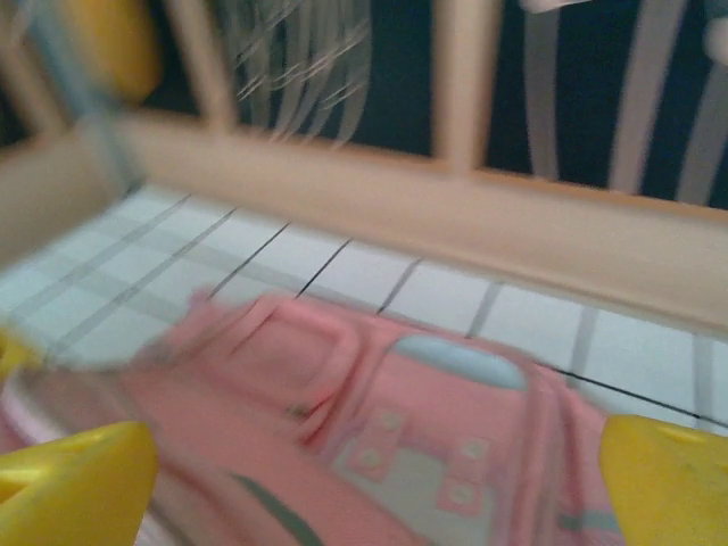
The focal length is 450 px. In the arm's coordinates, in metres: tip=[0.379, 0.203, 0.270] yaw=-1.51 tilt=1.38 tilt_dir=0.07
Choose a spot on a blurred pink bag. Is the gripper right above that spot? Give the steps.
Blurred pink bag: at (432, 455)
Spot straight below the gripper: below the image
Offset right in the image ≈ 0.031 m
Offset up in the image ≈ 0.107 m
Image right, in the arm's axes = (cos(yaw), sin(yaw)) = (cos(-1.51), sin(-1.51)) = (0.061, -0.998)
Image up, in the arm's axes = (-sin(yaw), cos(yaw)) = (0.998, 0.061)
Move = offset right × image right + offset up × image up = 0.031 × (0.061, -0.998) + 0.107 × (0.998, 0.061) = (0.109, -0.024) m
Target = tip + move = (0.379, 0.203) + (0.109, -0.024) = (0.488, 0.179) m
Length of the move = √(0.109² + (-0.024)²) = 0.112 m
Lined up (within 0.02 m)? 0.112 ≥ 0.02, so no
